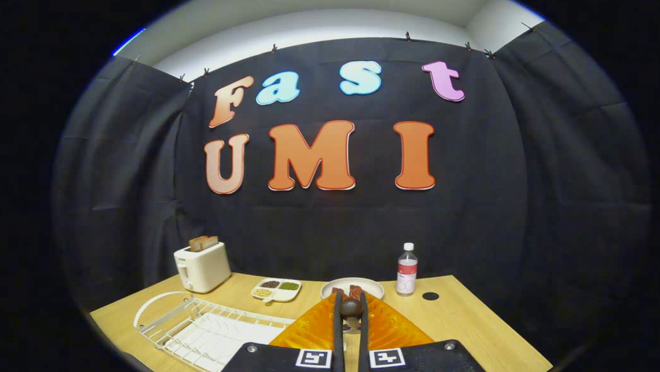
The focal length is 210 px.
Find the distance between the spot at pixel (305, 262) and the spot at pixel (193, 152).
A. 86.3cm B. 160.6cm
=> A.
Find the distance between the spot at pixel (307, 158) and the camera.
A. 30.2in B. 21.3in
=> A.
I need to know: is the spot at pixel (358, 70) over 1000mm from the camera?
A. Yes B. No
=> B.
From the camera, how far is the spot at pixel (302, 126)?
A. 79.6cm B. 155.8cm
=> A.
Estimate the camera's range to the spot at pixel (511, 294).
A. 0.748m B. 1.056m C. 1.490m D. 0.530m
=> D.
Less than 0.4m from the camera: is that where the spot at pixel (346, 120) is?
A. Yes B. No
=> B.
